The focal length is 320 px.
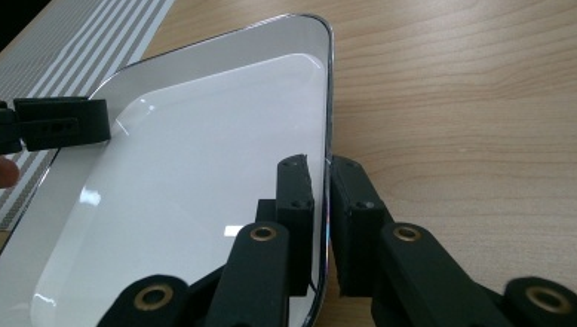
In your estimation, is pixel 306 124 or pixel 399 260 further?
pixel 306 124

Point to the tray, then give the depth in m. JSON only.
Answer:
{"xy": [199, 179], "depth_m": 0.163}

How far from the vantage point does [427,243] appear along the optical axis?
66 mm

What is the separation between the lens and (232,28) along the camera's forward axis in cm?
26.6

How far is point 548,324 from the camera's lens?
0.047 m

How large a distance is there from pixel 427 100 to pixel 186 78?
14.1cm

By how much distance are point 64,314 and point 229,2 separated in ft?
0.878

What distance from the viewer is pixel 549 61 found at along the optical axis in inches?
5.72

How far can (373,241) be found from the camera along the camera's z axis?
7.4cm

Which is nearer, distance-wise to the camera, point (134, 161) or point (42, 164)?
point (134, 161)

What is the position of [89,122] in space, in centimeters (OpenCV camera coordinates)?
(-10.8, -2.2, 17.5)

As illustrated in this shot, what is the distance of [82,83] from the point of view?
309 millimetres

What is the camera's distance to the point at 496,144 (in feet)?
0.435

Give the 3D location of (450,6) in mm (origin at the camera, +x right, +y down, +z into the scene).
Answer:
(96, -93, 189)

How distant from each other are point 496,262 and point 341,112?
0.098 metres

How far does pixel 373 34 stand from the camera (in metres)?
0.199

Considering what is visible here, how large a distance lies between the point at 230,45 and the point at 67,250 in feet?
0.469
